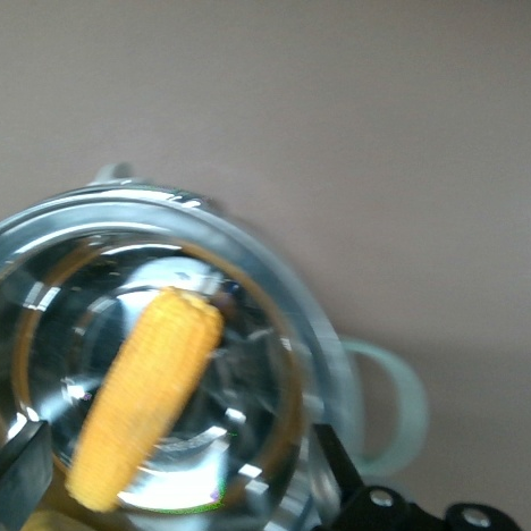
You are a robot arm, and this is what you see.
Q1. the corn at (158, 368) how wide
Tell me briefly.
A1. 4.8 centimeters

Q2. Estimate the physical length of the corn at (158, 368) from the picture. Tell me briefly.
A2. I'd guess 14.3 centimeters.

